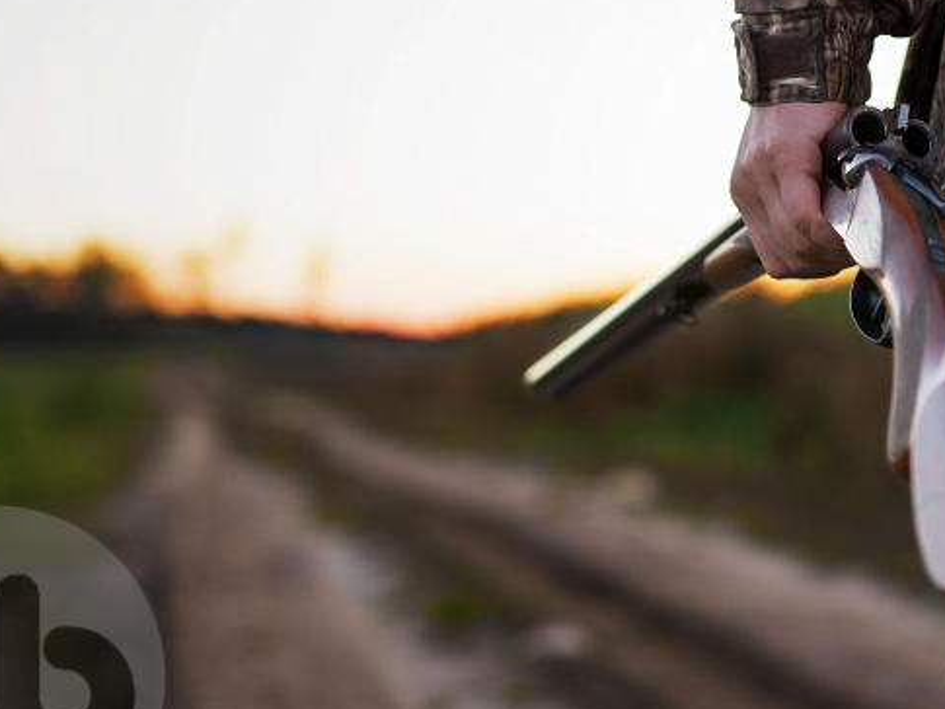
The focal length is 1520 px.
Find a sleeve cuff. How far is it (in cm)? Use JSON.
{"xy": [805, 55], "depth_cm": 131.9}
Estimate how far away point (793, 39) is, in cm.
132.1
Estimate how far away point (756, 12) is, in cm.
133.3
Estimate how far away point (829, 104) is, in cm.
132.5
